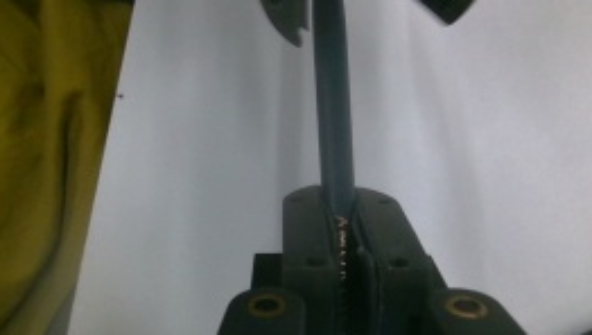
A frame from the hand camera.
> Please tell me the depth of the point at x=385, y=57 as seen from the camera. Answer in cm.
About 18.6 cm from the camera.
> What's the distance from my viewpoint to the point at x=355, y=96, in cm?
That's 18.2 cm.
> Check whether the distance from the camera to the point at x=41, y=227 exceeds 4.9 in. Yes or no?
Yes
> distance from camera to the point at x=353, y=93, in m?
It's roughly 0.182 m from the lens.
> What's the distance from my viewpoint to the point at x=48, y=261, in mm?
Approximately 243 mm.
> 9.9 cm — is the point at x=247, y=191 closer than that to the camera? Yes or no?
No
